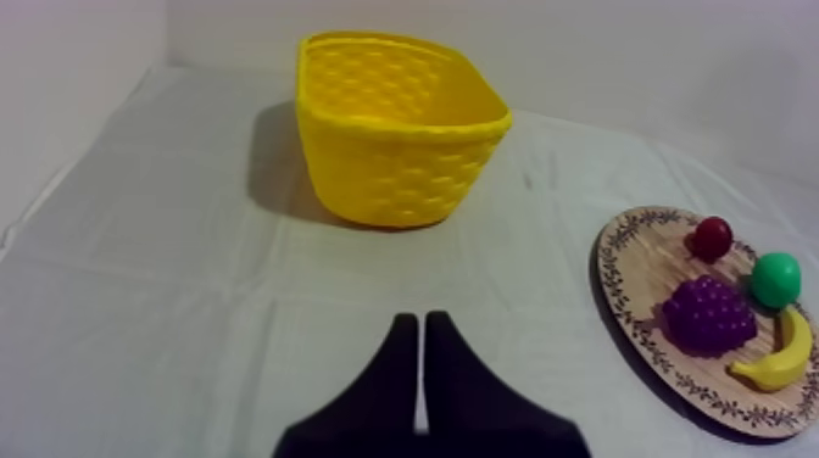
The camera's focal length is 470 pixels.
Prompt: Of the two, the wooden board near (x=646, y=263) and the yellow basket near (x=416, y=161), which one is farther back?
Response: The wooden board.

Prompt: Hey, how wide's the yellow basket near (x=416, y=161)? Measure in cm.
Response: 17.0 cm.

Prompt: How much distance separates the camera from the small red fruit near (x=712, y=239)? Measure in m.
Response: 0.469 m.

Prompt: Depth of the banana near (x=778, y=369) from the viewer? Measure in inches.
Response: 12.9 in.

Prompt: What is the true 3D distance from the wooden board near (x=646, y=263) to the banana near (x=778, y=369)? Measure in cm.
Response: 18.7 cm.

